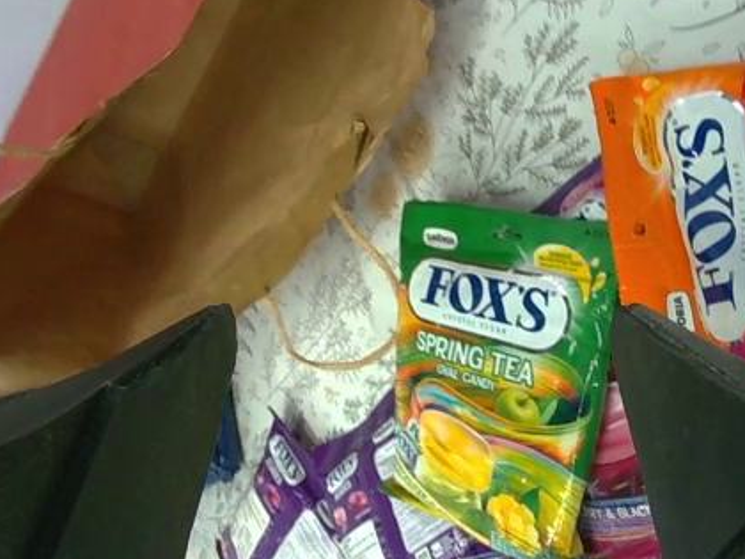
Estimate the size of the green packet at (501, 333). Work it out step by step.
True size ≈ 15.4 cm
Opposite edges: (480, 540), (514, 213)
Size in the image = sqrt((514 - 480)^2 + (540 - 213)^2) = 329 px
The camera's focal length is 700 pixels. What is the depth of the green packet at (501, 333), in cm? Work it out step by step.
Distance = focal length * true size / size in the image = 700 * 15.4 / 329 = 32.8 cm
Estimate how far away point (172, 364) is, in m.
0.112
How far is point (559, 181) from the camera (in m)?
0.353
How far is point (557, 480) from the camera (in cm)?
29.3
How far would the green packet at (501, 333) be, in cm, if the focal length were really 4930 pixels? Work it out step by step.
Distance = focal length * true size / size in the image = 4930 * 15.4 / 329 = 230.8 cm
